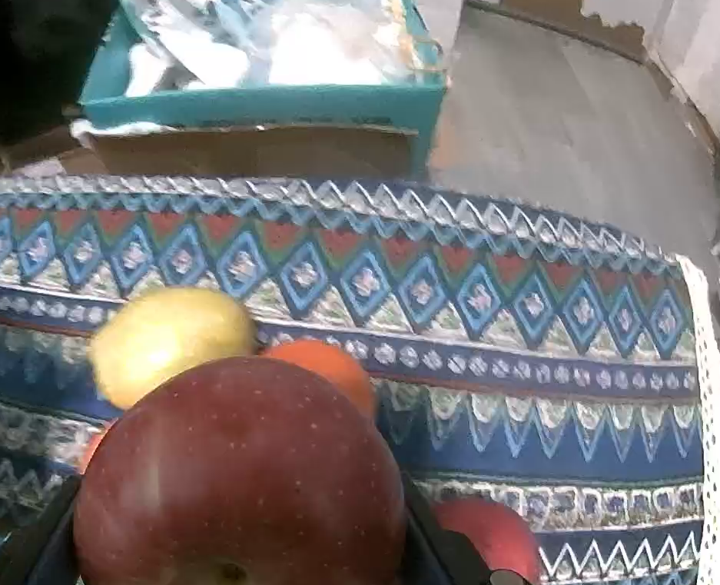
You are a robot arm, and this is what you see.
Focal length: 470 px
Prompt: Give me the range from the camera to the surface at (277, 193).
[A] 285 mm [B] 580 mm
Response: A

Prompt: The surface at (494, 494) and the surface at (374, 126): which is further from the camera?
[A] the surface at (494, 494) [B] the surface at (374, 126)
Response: B

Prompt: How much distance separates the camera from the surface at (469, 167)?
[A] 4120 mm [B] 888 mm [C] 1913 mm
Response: B

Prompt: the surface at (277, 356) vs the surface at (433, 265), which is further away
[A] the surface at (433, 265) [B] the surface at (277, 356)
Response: A

